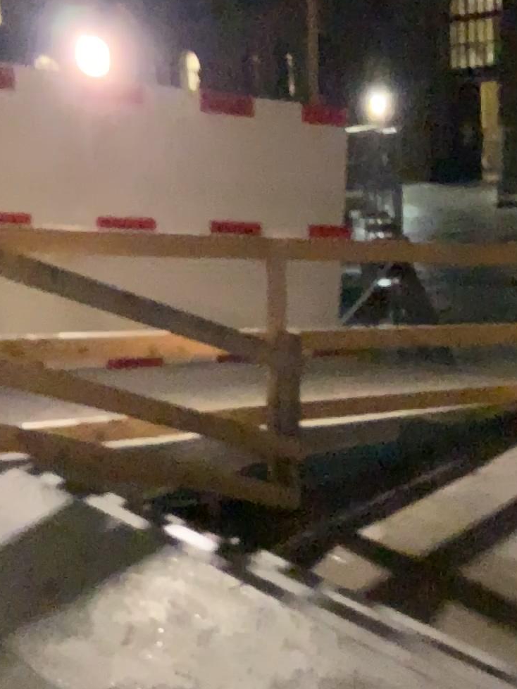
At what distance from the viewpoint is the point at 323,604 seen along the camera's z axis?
3300 mm

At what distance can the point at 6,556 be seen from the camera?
3.75 m

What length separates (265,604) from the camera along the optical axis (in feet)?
10.6

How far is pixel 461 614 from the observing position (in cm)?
470

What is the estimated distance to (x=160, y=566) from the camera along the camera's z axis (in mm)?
3574
